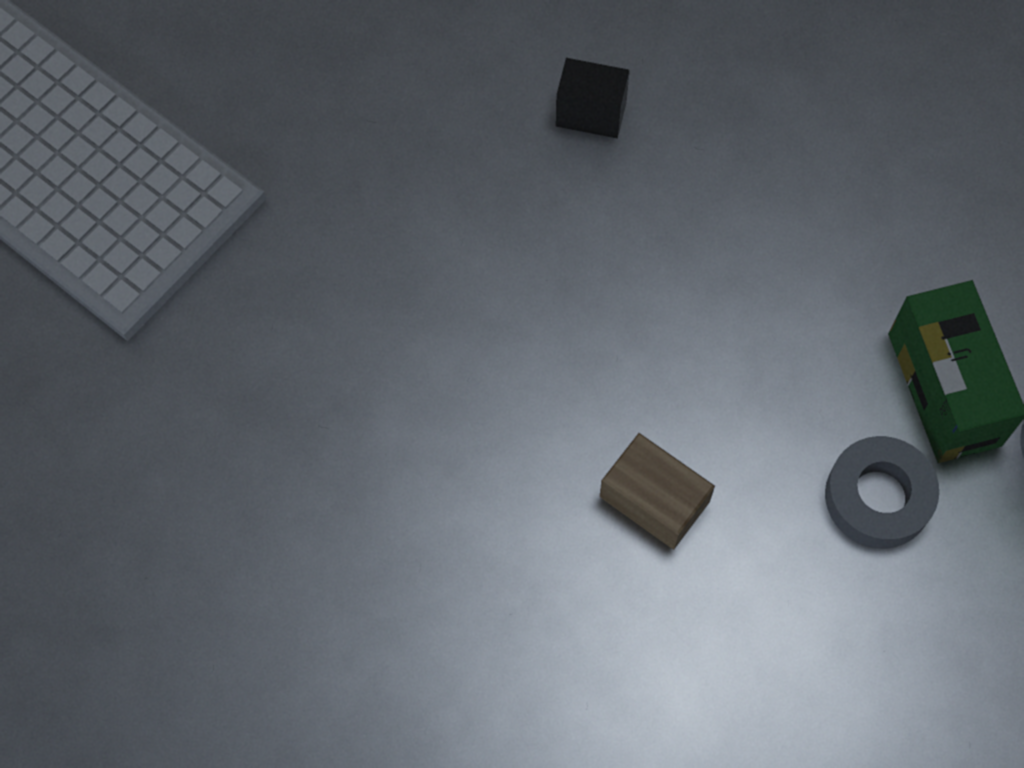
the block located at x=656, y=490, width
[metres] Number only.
0.058
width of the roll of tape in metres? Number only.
0.063
